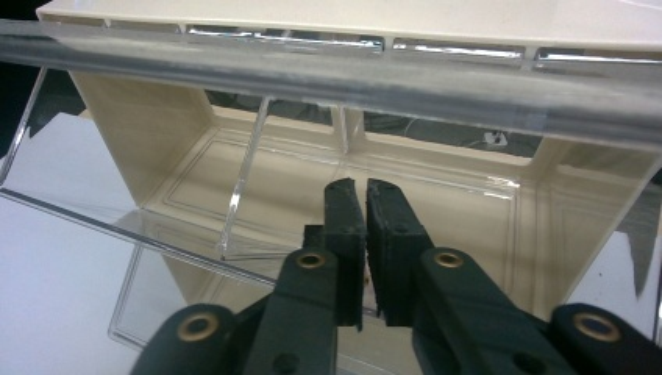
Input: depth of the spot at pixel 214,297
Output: The spot at pixel 214,297 sits about 32.6 cm away.
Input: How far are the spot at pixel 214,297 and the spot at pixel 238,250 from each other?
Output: approx 14.0 cm
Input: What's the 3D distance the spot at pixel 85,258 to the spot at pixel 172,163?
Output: They're about 22.3 cm apart.
